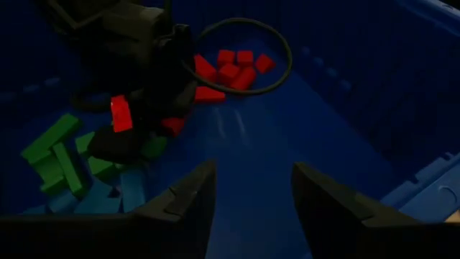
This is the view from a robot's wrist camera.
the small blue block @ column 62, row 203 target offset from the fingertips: 0.23 m left / 0.15 m down / 0.16 m forward
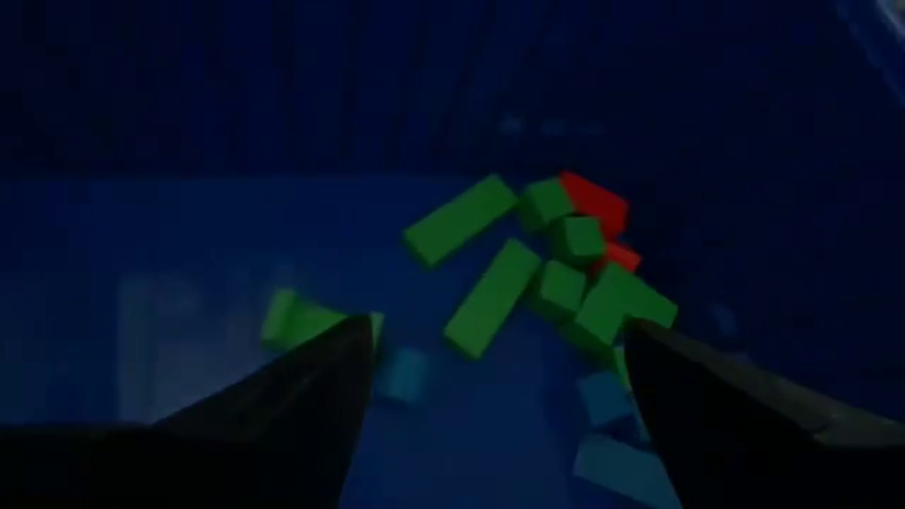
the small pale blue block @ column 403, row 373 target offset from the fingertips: 0.04 m left / 0.10 m down / 0.13 m forward
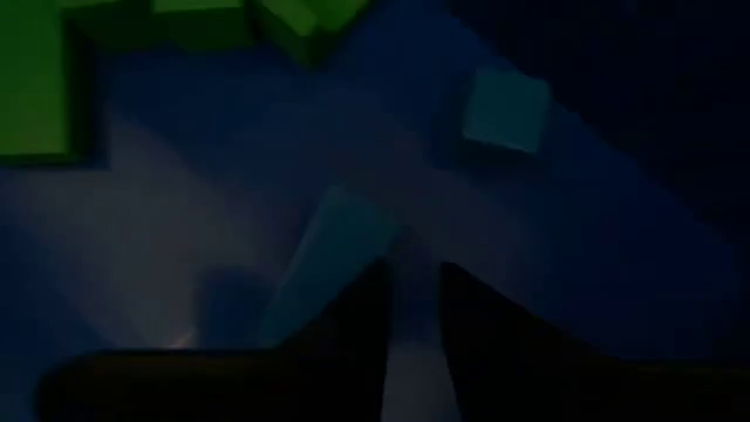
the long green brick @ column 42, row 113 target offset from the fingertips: 0.12 m left / 0.04 m up / 0.03 m forward
